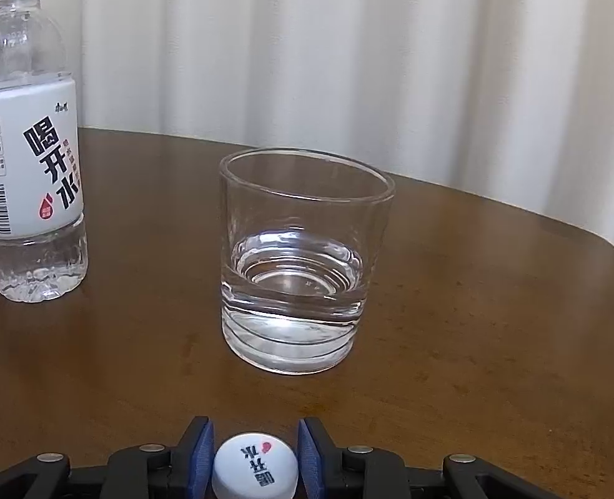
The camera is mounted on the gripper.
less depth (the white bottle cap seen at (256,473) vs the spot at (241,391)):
white bottle cap seen at (256,473)
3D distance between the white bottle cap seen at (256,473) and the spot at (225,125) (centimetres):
52
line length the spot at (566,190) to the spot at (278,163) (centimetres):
43
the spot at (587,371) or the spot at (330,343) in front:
spot at (330,343)
